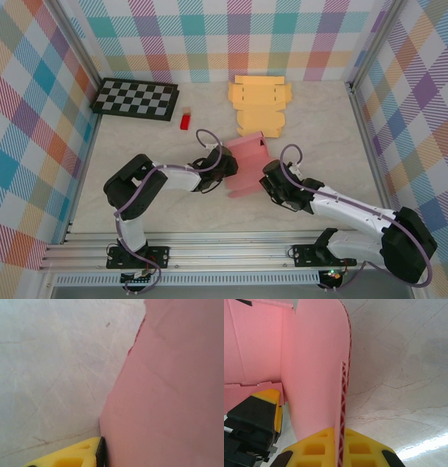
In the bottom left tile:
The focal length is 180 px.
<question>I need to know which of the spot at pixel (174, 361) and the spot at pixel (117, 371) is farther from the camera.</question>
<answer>The spot at pixel (117, 371)</answer>
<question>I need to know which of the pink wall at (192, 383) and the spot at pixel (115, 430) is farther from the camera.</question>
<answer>The spot at pixel (115, 430)</answer>
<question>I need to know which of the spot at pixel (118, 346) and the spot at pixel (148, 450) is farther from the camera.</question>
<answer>The spot at pixel (118, 346)</answer>
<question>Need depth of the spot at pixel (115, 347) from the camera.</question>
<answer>Approximately 119 millimeters</answer>
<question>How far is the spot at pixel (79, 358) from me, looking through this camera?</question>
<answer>Approximately 106 millimeters</answer>
